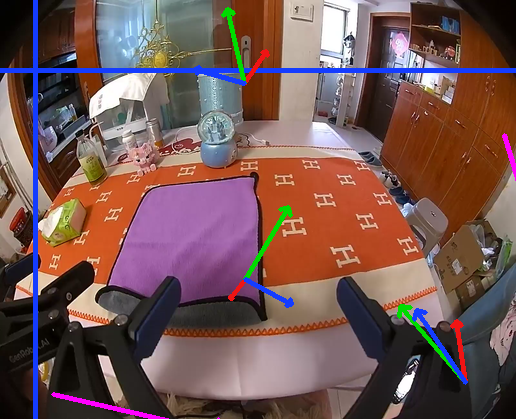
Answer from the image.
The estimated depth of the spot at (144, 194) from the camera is 440 mm.
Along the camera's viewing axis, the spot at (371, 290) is 291 mm out.
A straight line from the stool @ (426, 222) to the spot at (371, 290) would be 967 mm long.
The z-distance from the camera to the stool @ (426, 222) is 848 mm.
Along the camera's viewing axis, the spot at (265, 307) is 282 mm out.
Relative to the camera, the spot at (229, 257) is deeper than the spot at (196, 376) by 130 mm.
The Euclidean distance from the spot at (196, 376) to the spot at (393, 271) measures 387 mm.
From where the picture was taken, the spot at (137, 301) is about 260 mm away.
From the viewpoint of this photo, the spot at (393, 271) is 312 mm away.
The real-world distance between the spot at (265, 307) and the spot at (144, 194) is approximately 396 mm.
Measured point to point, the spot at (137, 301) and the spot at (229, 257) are 179 mm apart.
